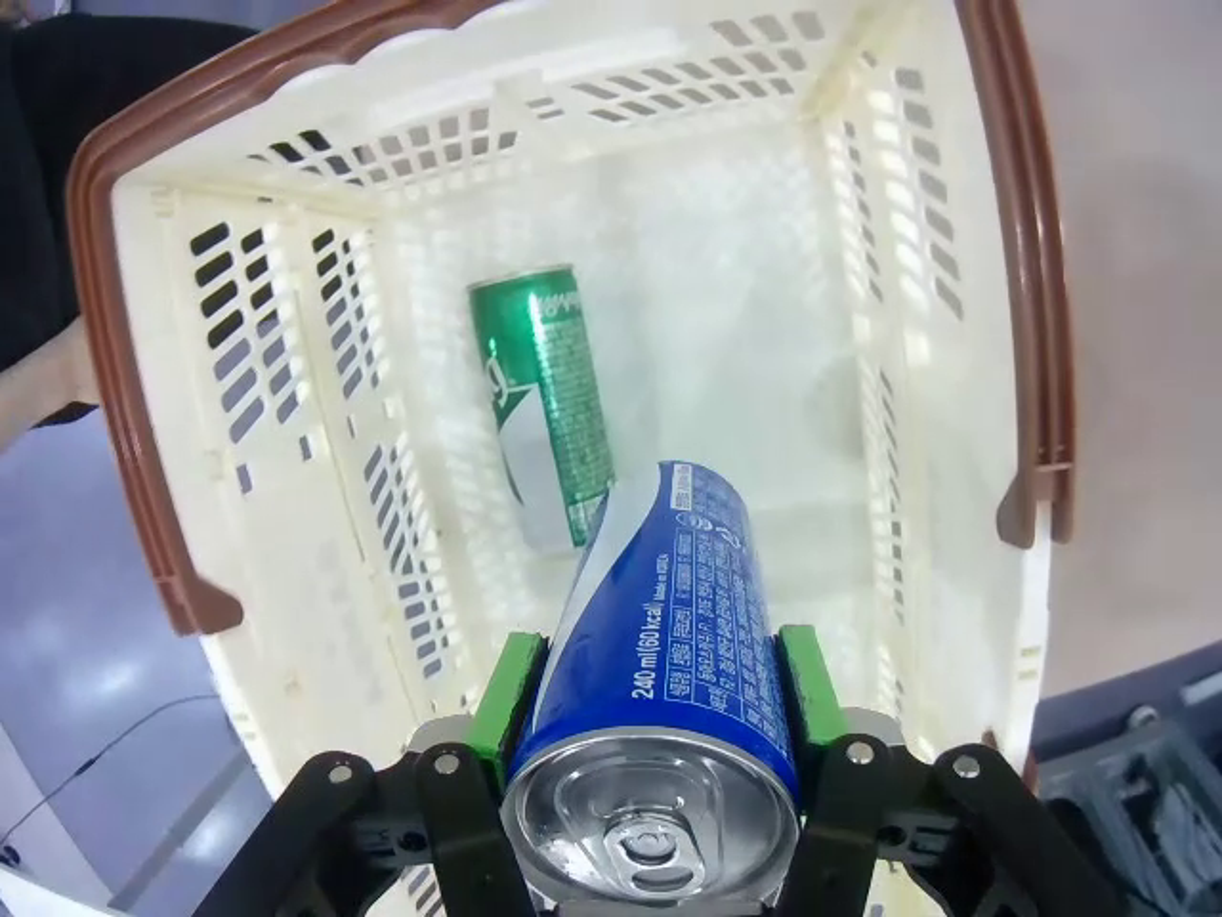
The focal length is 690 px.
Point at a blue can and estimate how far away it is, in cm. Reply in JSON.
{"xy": [659, 612], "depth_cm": 12.6}
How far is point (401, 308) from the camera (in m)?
0.347
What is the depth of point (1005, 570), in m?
0.163
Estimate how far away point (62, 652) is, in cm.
159.8
